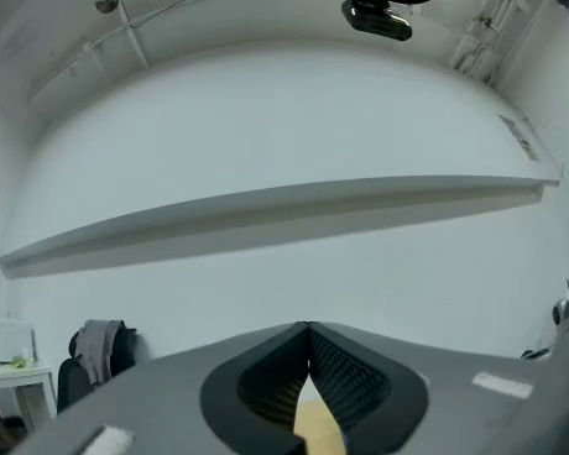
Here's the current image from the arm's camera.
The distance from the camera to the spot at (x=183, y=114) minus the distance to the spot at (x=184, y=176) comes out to 16.8 cm.
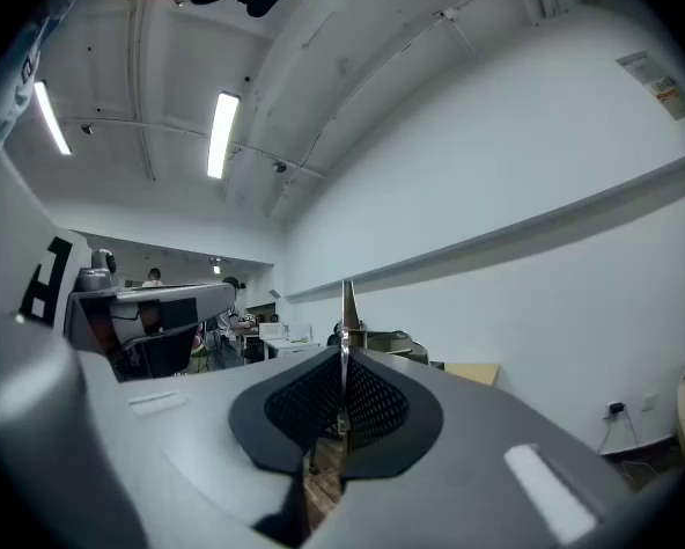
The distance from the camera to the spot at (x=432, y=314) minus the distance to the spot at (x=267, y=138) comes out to -70.1 cm.
